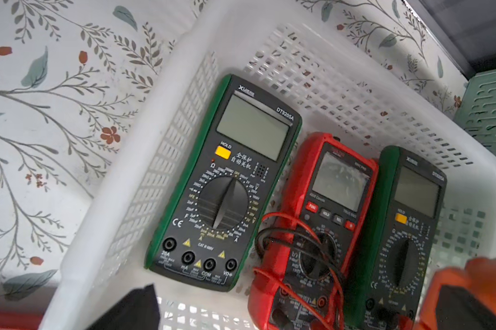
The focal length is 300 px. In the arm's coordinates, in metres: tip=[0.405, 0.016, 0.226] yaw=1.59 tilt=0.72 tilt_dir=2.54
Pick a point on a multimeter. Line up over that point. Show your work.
Multimeter: at (200, 247)
Going straight down, the gripper lands at: (199, 216)
Offset right in the image ≈ 0.001 m
Offset up in the image ≈ -0.024 m
Image right, in the arm's axes = (cos(yaw), sin(yaw)) = (cos(1.59), sin(1.59)) = (-0.019, 1.000)
Image up, in the arm's axes = (-sin(yaw), cos(yaw)) = (-1.000, -0.019)
Move = offset right * image right + offset up * image up = 0.001 * (-0.019, 1.000) + (-0.024) * (-1.000, -0.019) = (0.024, 0.001) m
Goal = tip + move = (0.405, 0.016) + (0.024, 0.001) = (0.429, 0.017) m
Distance to move = sqrt(0.024^2 + 0.001^2) = 0.024 m
Already lined up (within 0.02 m)? 0.024 >= 0.02, so no
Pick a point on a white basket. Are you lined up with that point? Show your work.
White basket: at (256, 36)
Going straight down, the gripper lands at: (199, 216)
Offset right in the image ≈ 0.034 m
Offset up in the image ≈ 0.137 m
Image right, in the arm's axes = (cos(yaw), sin(yaw)) = (cos(1.59), sin(1.59)) = (-0.019, 1.000)
Image up, in the arm's axes = (-sin(yaw), cos(yaw)) = (-1.000, -0.019)
Move = offset right * image right + offset up * image up = 0.034 * (-0.019, 1.000) + 0.137 * (-1.000, -0.019) = (-0.138, 0.031) m
Goal = tip + move = (0.405, 0.016) + (-0.138, 0.031) = (0.267, 0.047) m
Distance to move = sqrt((-0.138)^2 + 0.031^2) = 0.141 m
Lined up (within 0.02 m)? 0.141 >= 0.02, so no
